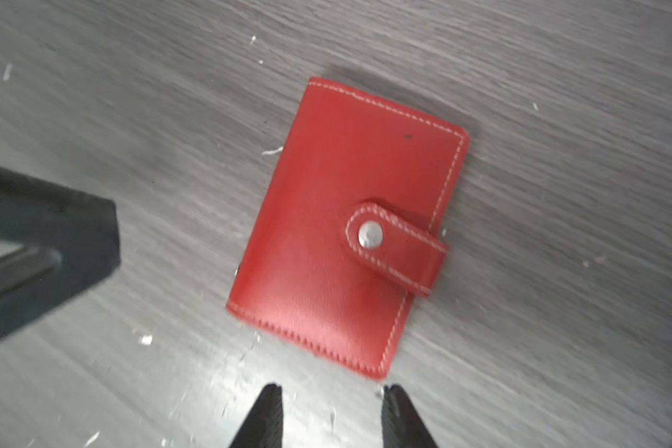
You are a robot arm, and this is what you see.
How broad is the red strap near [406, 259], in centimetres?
2.2 cm

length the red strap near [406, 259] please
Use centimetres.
Looks like 4.0 cm.

